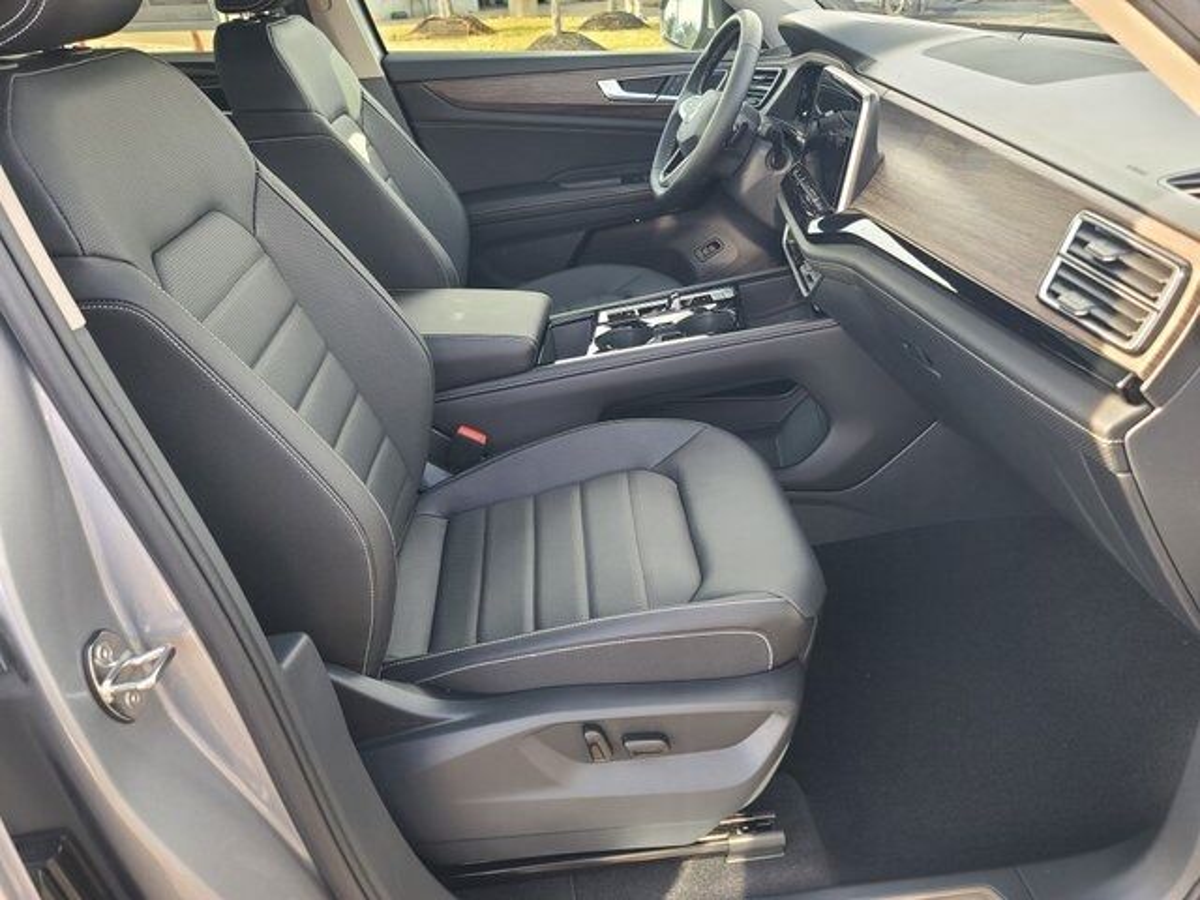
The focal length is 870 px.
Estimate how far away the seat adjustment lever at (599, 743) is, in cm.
106.2
